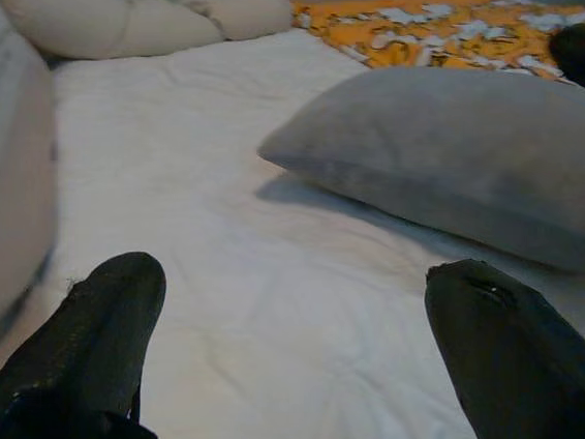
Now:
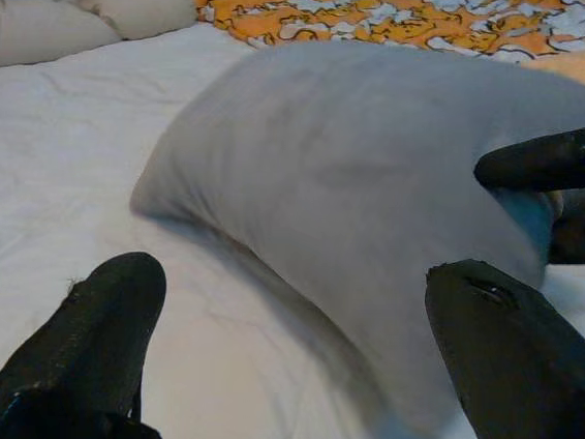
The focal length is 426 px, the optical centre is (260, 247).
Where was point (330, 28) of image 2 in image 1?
[420, 41]
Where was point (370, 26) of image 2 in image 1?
[460, 41]
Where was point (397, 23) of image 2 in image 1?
[488, 39]
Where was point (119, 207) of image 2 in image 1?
[232, 178]
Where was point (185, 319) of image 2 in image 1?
[291, 267]
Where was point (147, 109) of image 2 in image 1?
[251, 101]
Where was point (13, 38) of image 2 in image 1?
[138, 33]
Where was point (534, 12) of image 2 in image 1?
out of view
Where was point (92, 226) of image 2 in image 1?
[211, 190]
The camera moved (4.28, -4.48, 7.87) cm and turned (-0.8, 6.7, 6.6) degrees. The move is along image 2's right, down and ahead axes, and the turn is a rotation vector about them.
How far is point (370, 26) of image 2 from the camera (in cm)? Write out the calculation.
Match in image 1: (460, 41)
Lens distortion: small
With the camera's turn undone = (460, 41) rotated by (0.8, -6.7, -6.6) degrees = (379, 25)
Shift in x = 379 - 370 = 9 px, too small to triangulate
Depth ≈ 93.7 cm
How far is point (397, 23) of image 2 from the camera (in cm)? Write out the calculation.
Match in image 1: (488, 39)
Lens distortion: small
With the camera's turn undone = (488, 39) rotated by (0.8, -6.7, -6.6) degrees = (405, 21)
Shift in x = 405 - 397 = 8 px, too small to triangulate
Depth ≈ 95.1 cm
